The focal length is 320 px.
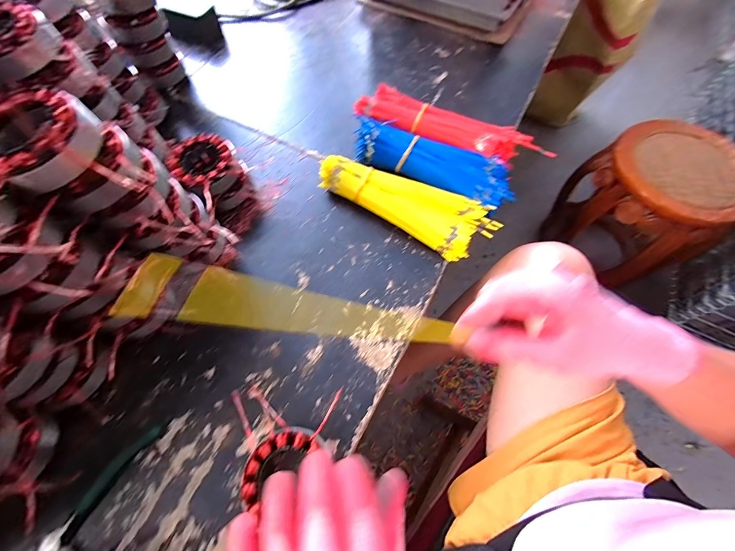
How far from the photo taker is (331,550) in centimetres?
15.8

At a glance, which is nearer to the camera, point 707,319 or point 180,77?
point 180,77

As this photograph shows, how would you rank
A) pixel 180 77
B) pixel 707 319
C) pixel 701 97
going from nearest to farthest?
pixel 180 77
pixel 707 319
pixel 701 97

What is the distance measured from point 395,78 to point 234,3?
0.437 m

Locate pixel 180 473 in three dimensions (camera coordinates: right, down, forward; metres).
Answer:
(-0.204, 0.216, 0.347)

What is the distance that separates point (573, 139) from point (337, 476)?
1646mm

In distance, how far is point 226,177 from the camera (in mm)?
441

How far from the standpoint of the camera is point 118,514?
0.334 m

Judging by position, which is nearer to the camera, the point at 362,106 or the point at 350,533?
the point at 350,533

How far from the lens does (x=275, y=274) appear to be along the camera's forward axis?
17.67 inches

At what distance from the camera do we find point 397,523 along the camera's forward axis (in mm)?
211

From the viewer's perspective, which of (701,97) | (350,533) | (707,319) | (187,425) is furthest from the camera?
(701,97)

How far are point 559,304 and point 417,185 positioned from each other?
11.93 inches

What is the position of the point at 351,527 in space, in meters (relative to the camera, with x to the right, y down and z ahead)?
(-0.008, 0.129, 0.163)

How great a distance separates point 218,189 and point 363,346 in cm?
29.0

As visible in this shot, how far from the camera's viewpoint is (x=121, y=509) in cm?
33.6

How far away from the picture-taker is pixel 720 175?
739mm

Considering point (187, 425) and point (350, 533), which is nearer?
point (350, 533)

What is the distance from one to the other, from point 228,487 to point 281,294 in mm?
222

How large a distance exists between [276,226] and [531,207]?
2.983 ft

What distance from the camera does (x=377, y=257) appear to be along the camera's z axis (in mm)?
454

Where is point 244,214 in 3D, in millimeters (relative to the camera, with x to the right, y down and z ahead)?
(-189, -93, 488)

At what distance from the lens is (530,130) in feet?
4.372
